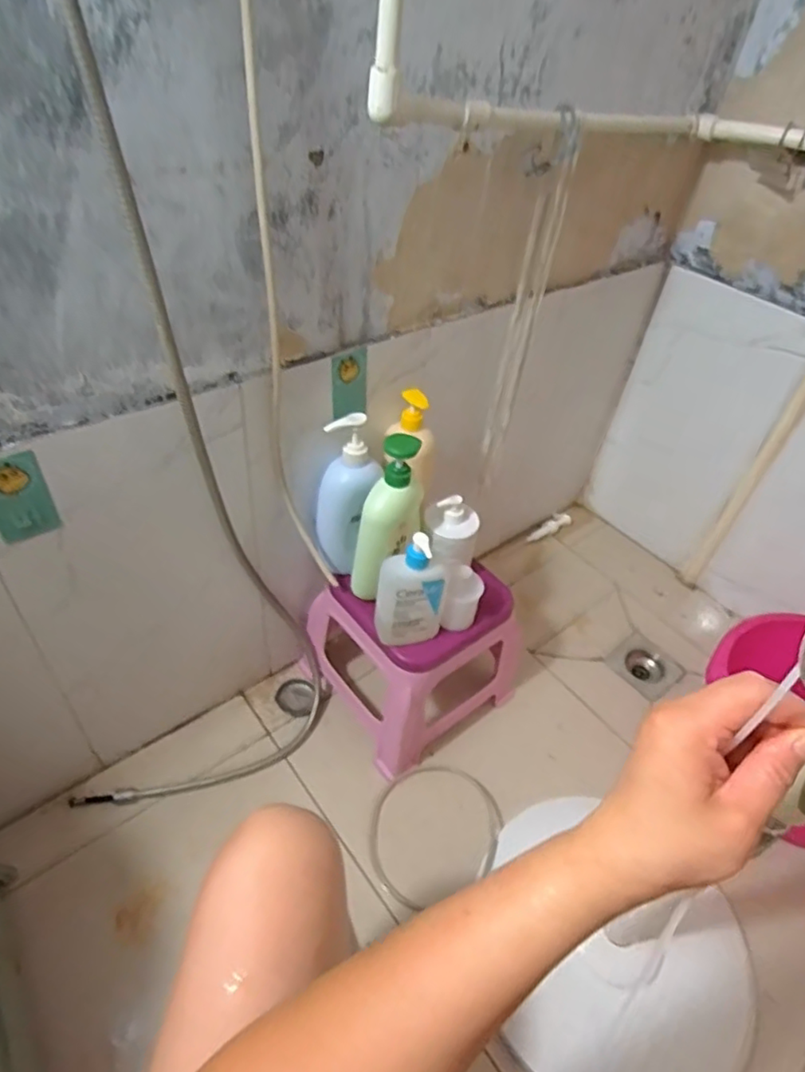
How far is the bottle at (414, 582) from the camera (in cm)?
86.0
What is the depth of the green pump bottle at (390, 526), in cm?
87.0
